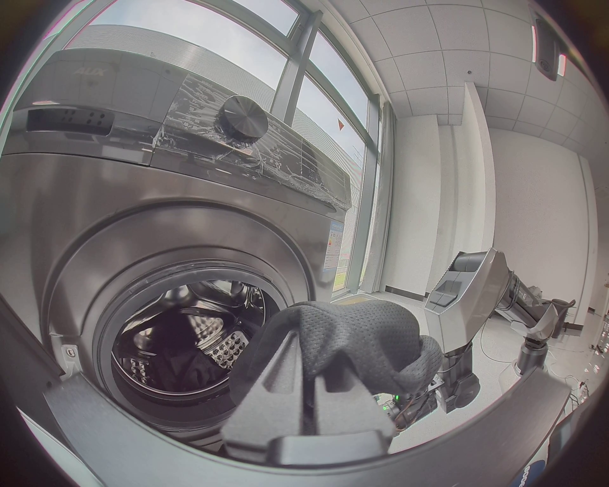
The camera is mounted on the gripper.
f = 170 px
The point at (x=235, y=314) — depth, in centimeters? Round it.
54 cm
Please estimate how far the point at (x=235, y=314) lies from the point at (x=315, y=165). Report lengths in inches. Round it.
21 in
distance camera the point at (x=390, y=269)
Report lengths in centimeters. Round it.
230 cm
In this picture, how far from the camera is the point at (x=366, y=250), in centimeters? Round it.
216 cm
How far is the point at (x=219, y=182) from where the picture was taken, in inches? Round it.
6 in
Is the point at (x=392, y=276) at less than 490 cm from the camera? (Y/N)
Y
